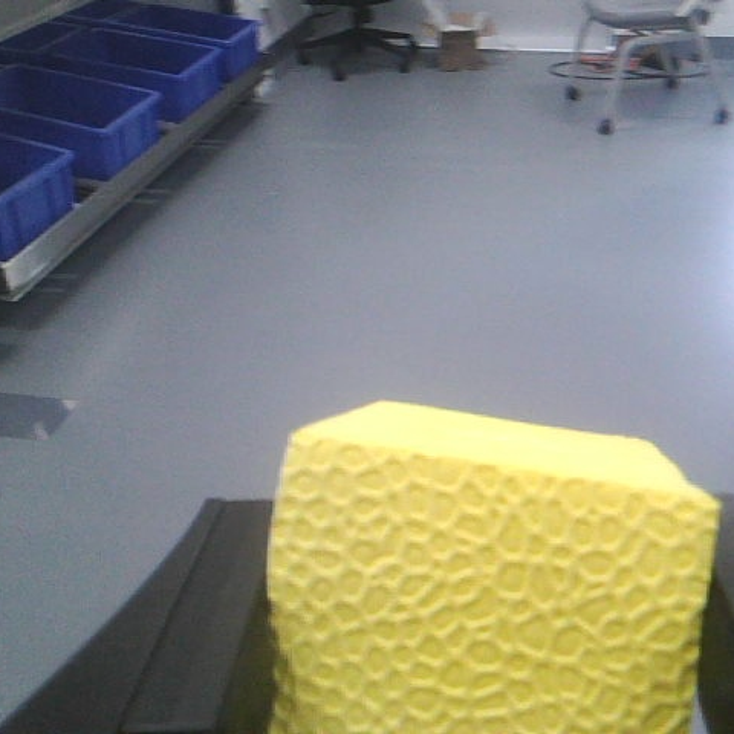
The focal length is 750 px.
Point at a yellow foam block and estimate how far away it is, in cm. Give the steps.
Pixel: (491, 568)
Edge pixels: (266, 568), (711, 568)
Span in the image = 711 - 266 = 445 px
Real span ≈ 5.6 cm
Depth = focal length × real span / span in the image = 750 × 5.6 / 445 = 9.4 cm
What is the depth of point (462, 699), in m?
0.10
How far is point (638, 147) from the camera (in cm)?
287.9
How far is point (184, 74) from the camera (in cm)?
246.6
